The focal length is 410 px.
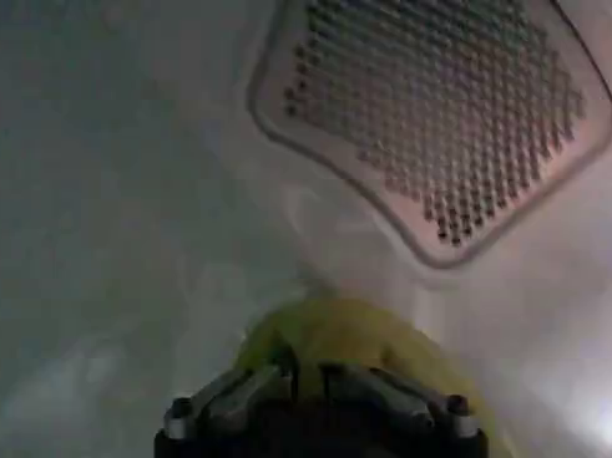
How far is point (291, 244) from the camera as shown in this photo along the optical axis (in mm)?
163

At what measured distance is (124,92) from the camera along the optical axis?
5.74 inches

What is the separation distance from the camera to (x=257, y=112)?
0.501ft

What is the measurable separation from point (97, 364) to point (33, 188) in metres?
0.077

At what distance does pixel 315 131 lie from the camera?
155mm

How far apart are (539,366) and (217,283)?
0.443 feet

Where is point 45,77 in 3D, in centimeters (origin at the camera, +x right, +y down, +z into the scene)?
(-9.5, -5.5, 14.4)

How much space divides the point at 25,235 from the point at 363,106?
0.142 m

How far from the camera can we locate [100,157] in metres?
0.152

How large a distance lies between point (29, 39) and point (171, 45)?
51 millimetres

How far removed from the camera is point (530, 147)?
15.7 centimetres

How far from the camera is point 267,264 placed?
165 millimetres

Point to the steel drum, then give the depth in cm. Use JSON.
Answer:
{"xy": [67, 223], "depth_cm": 15.7}

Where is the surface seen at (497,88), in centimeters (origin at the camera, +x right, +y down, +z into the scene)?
(6.9, -5.1, 15.4)

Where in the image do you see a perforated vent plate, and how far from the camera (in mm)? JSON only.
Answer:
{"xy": [443, 113], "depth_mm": 155}

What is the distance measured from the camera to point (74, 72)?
0.144 m

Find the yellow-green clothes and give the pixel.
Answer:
(363, 330)
